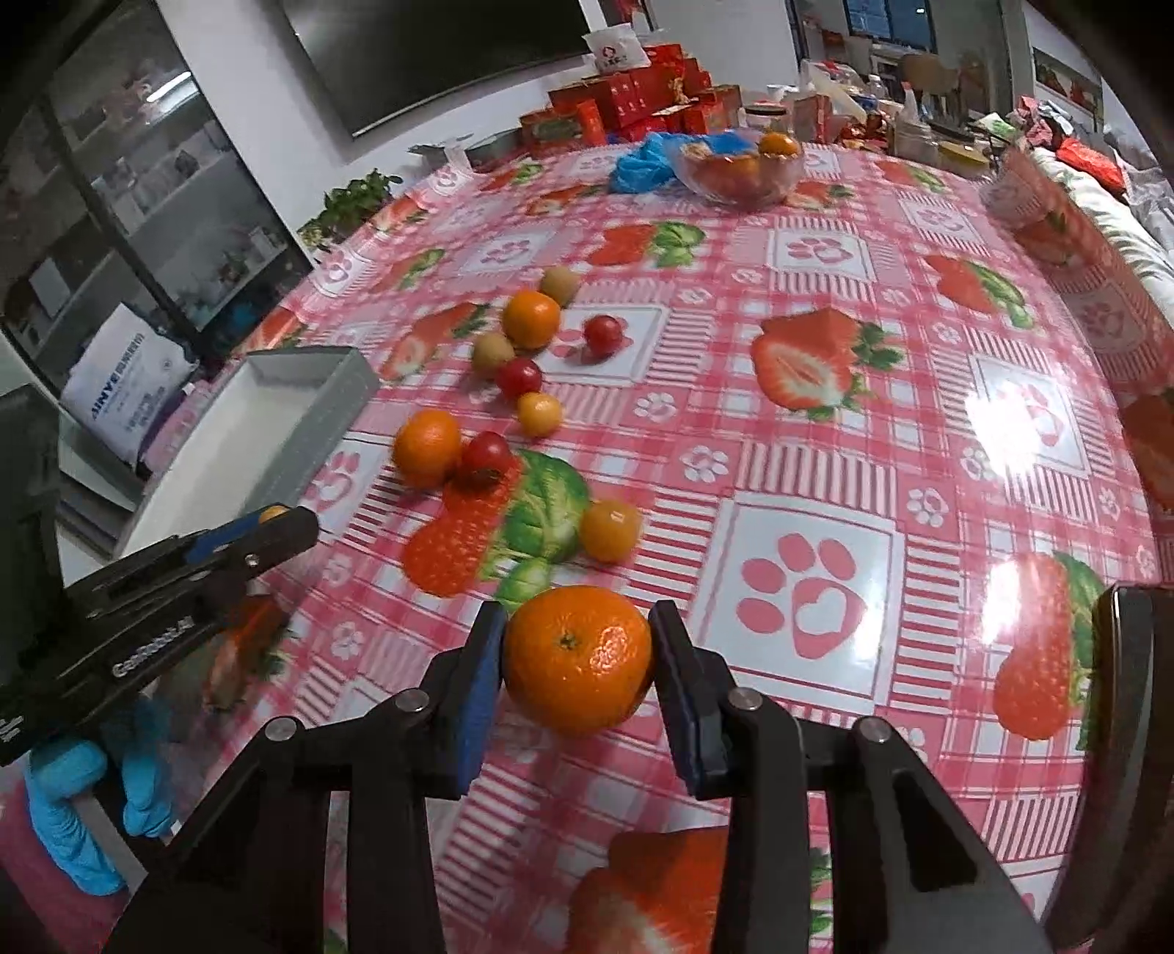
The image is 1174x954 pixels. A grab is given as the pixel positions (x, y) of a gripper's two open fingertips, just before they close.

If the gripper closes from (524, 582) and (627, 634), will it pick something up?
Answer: No

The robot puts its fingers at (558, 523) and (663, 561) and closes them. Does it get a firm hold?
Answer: Yes

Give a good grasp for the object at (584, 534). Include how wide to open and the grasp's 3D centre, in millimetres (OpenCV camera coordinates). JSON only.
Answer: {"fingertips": [[561, 561], [668, 512]], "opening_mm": 45, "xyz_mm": [15, 14, 170]}

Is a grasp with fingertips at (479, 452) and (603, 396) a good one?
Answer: No

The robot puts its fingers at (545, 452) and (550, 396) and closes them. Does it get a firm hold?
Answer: Yes

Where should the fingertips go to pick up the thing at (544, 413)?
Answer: [[496, 424], [591, 423]]

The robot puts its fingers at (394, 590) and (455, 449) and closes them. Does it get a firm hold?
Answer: No

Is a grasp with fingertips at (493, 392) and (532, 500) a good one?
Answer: No

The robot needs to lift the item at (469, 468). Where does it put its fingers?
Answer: [[449, 503], [470, 419]]

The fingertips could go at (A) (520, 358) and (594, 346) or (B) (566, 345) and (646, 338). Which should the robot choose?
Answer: B

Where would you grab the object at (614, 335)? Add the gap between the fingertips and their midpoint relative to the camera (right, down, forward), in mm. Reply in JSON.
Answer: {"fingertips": [[569, 356], [640, 329]], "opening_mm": 41, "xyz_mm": [16, -86, 233]}

